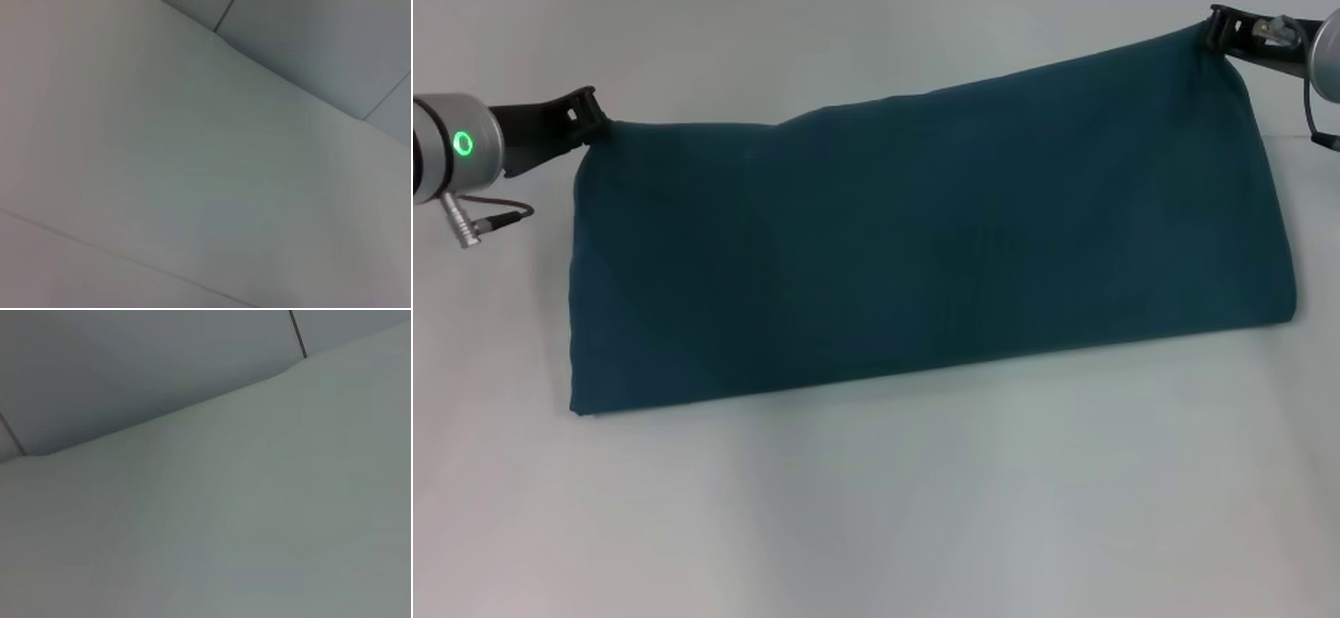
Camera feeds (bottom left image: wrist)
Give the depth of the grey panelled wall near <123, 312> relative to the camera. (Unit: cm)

It's roughly 76.1 cm from the lens.

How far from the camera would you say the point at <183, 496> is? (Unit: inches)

25.2 in or so.

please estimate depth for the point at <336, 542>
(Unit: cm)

About 49.4 cm from the camera.

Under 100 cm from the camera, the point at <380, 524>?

yep

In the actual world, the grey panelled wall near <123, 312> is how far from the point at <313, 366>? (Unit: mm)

It's about 224 mm.

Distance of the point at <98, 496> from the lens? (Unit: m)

It's about 0.709 m away.

